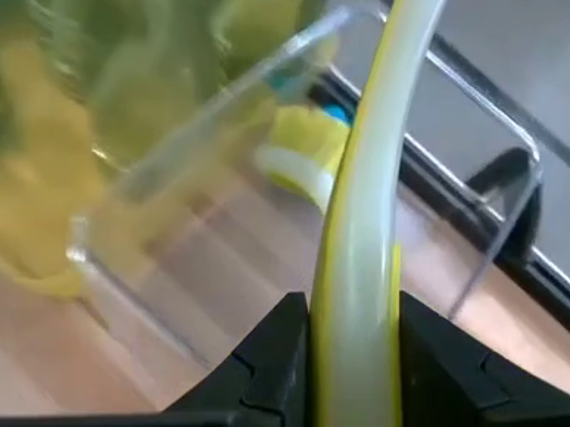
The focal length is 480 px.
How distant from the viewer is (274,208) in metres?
0.340

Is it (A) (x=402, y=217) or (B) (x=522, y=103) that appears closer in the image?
(A) (x=402, y=217)

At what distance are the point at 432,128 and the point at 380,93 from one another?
26.2 cm

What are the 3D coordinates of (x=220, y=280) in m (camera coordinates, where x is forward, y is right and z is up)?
(0.309, -0.041, -0.043)

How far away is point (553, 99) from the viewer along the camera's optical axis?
1.642m

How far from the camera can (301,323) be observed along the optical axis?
8.7cm

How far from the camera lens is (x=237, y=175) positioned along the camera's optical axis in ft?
1.101

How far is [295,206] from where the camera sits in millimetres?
343

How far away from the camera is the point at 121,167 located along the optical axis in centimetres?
32.0

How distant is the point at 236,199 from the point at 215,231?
0.094 feet

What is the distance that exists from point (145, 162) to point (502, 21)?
6.216 ft

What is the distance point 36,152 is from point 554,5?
2.173 meters

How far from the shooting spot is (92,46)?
274 mm

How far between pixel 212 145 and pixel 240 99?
0.029m

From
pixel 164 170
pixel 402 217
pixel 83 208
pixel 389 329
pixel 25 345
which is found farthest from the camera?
pixel 402 217

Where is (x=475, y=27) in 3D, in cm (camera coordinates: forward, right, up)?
(168.5, 68.0, 66.5)

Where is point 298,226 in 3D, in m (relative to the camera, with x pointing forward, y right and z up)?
(0.338, 0.010, -0.009)

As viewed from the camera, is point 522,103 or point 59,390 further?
point 522,103

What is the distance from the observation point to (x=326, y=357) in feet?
0.267

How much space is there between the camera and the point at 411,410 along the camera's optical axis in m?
0.080

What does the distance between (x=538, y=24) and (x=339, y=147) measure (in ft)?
6.337

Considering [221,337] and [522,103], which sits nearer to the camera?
[221,337]

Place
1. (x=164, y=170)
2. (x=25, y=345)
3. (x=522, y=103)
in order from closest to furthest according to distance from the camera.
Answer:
(x=164, y=170)
(x=25, y=345)
(x=522, y=103)
